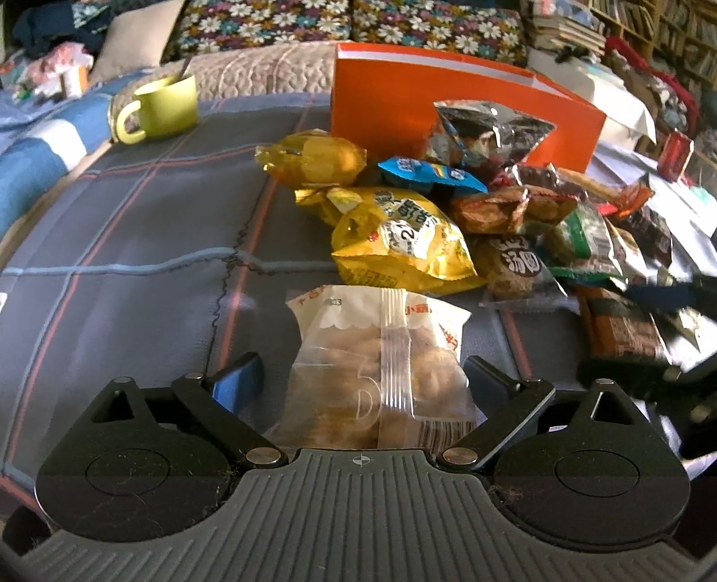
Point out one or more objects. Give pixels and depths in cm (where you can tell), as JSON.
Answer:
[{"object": "plaid cloth", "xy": [134, 268], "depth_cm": 19.6}, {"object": "red can", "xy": [676, 149]}, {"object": "green mug", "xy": [165, 107], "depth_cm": 32.8}, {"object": "orange box", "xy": [403, 103], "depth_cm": 25.8}, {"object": "yellow packet", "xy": [403, 237], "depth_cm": 16.4}]

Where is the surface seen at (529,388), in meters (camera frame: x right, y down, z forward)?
(0.049, 0.033, 0.090)

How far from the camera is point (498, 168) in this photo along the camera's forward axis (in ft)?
0.76

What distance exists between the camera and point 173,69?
0.73 metres

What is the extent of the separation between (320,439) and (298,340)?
6.9 cm

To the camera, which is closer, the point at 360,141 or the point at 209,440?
the point at 209,440

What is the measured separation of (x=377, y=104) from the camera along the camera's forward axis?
258mm

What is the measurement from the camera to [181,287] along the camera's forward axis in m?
0.19

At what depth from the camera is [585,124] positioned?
0.885ft

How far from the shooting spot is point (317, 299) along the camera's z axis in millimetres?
143

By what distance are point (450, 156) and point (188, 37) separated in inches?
53.87

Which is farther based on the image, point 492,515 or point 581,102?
point 581,102

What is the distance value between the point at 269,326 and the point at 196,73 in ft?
2.94

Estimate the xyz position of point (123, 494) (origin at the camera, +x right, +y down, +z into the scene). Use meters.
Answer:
(-0.045, 0.039, 0.039)

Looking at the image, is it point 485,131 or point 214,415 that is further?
point 485,131

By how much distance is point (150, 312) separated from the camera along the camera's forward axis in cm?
17.1

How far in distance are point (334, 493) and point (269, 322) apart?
133 millimetres

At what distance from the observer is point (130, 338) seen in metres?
0.16
